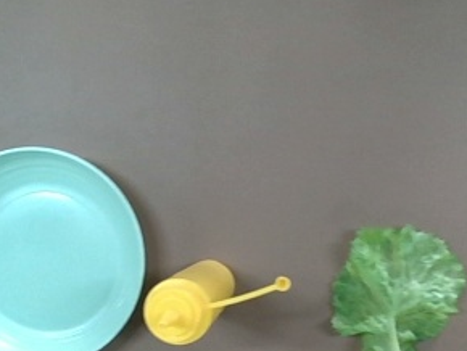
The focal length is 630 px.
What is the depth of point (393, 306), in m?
0.559
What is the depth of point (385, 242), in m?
0.568
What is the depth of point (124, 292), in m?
0.567
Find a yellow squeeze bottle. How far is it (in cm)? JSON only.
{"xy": [185, 303], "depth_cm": 43.2}
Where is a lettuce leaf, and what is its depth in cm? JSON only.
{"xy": [396, 290], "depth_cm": 56.1}
